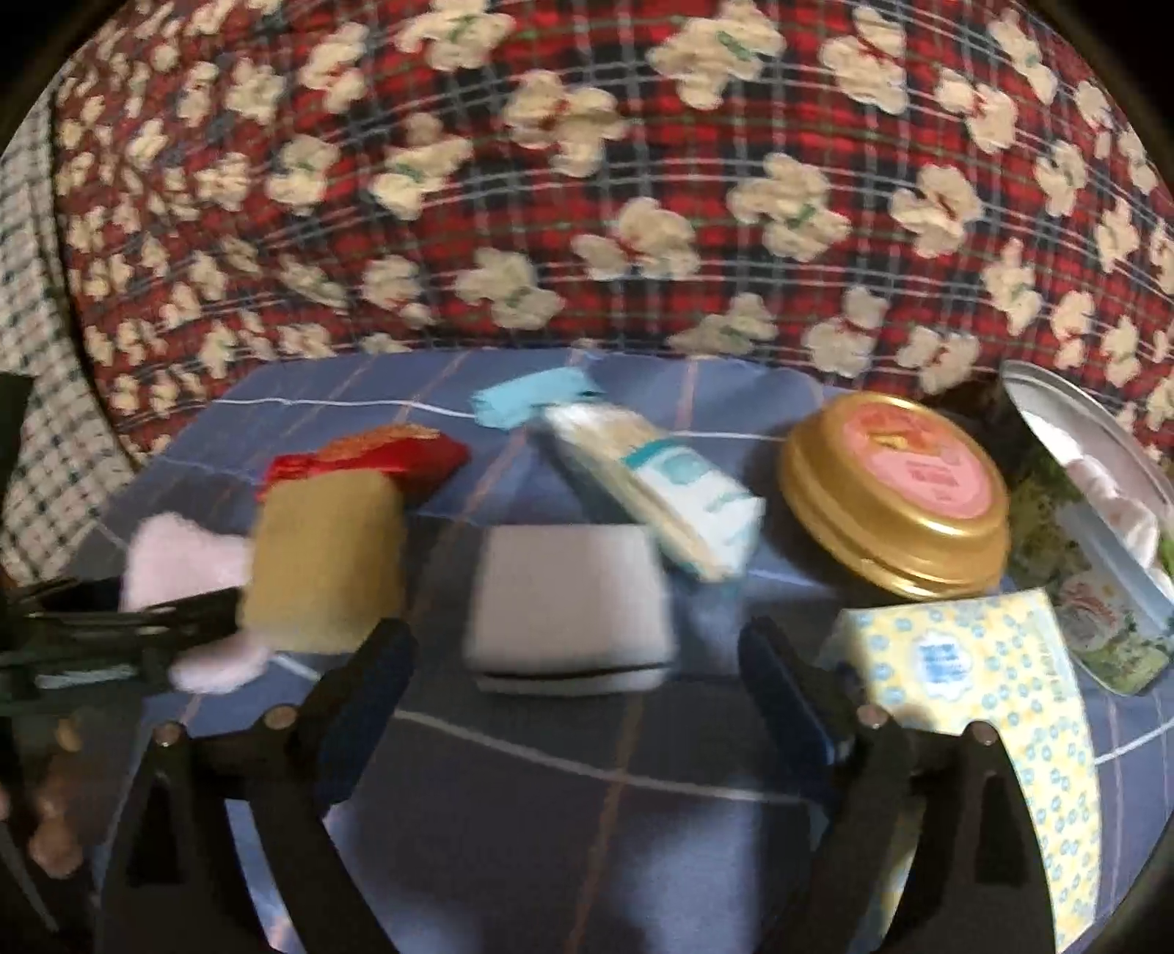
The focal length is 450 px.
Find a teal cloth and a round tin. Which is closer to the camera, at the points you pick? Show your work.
Teal cloth: at (503, 405), depth ≈ 26.2 cm
Round tin: at (894, 488), depth ≈ 13.4 cm
Comparison: 13.4 < 26.2
Closer to the camera: round tin
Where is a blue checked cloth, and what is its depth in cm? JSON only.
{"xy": [617, 823], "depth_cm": 10.9}
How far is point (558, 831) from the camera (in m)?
0.108
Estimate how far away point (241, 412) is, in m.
0.323
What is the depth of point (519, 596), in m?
0.135
